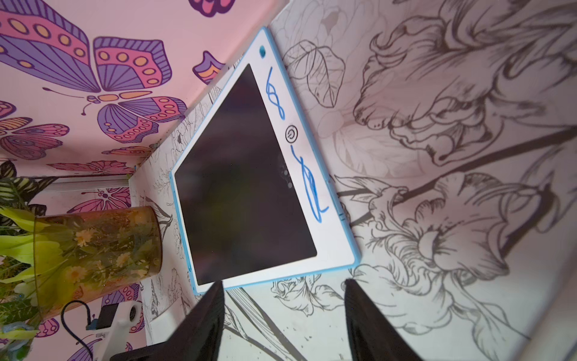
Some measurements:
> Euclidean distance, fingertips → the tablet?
~10.0 centimetres
